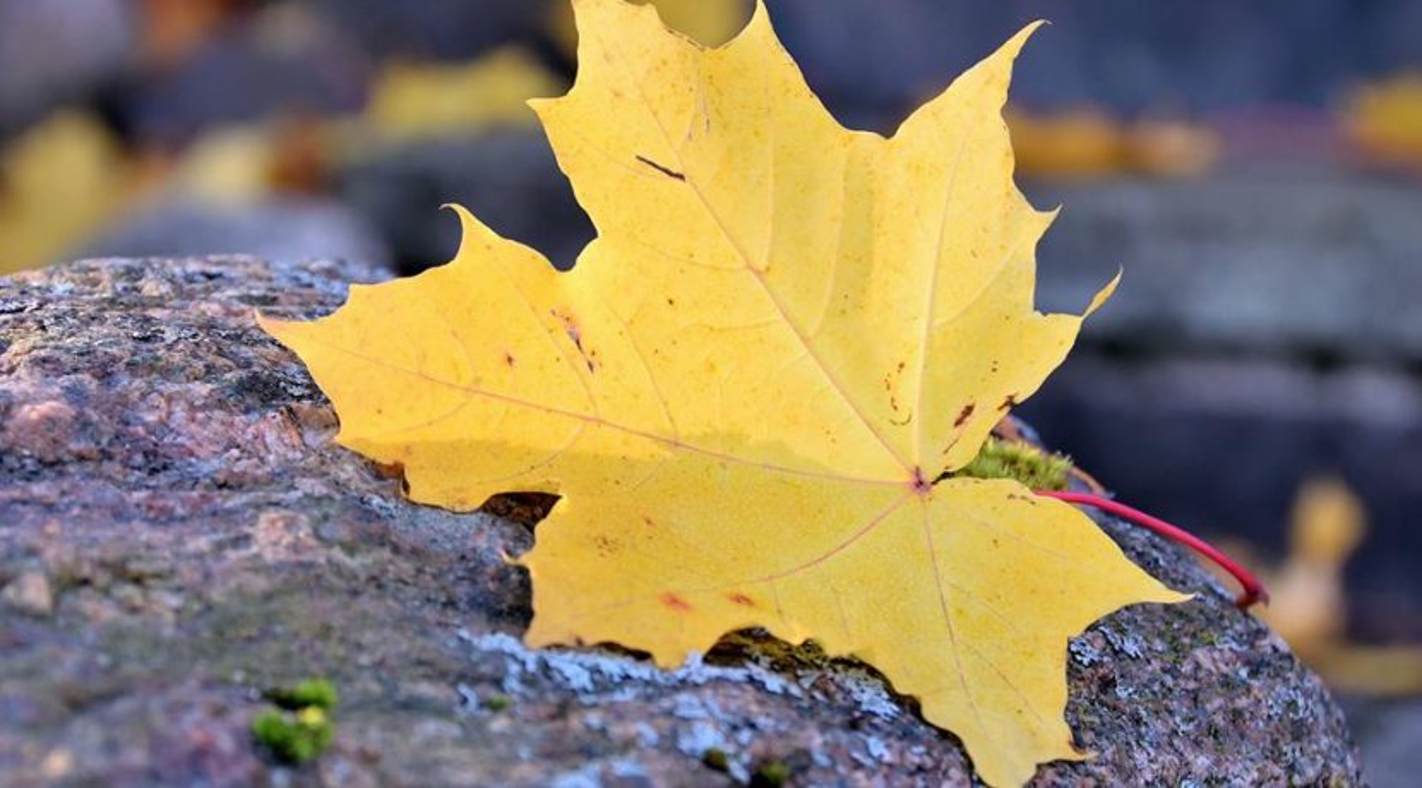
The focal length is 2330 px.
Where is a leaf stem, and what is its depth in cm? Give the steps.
Position in the image: (1172, 535)
Edge pixels: (1035, 490), (1268, 593)
Size in pixels = √((1268 - 1035)² + (593 - 490)²) = 255 px
Actual size ≈ 4.7 cm
Depth = focal length · actual size / size in pixels = 2330 · 4.7 / 255 = 42.9 cm
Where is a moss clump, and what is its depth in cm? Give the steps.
Position in the image: (1018, 465)
Edge pixels: (960, 468), (1069, 471)
Size in pixels = √((1069 - 960)² + (471 - 468)²) = 109 px
Actual size ≈ 2.1 cm
Depth = focal length · actual size / size in pixels = 2330 · 2.1 / 109 = 44.9 cm
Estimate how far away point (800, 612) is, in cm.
37.3
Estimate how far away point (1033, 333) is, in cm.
39.5
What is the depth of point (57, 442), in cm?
38.7
